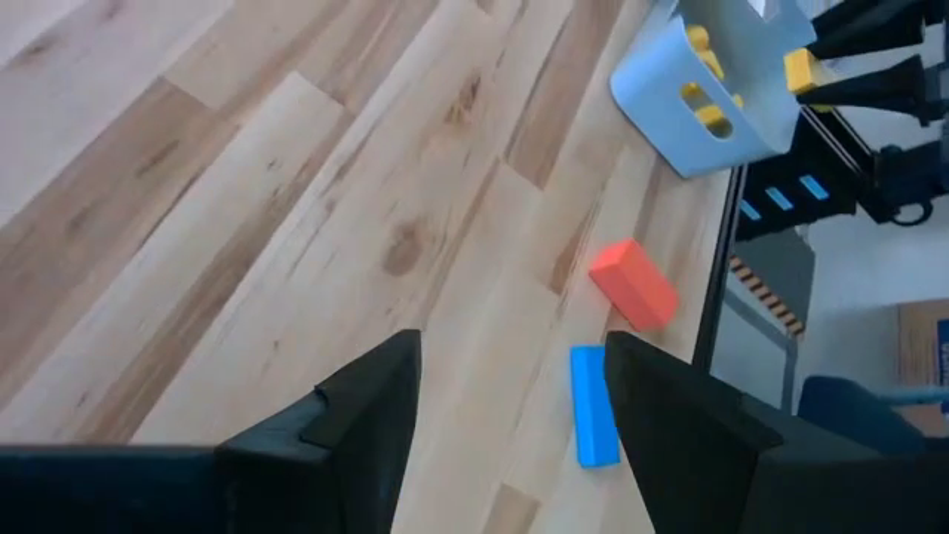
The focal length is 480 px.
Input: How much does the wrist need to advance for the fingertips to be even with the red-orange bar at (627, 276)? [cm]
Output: 21.5
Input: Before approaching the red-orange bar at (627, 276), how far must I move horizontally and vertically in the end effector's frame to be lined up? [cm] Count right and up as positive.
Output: 9.3, -6.1
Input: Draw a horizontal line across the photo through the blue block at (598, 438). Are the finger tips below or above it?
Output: above
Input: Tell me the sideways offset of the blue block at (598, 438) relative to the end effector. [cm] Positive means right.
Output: 6.6
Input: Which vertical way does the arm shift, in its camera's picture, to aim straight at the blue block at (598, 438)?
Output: down
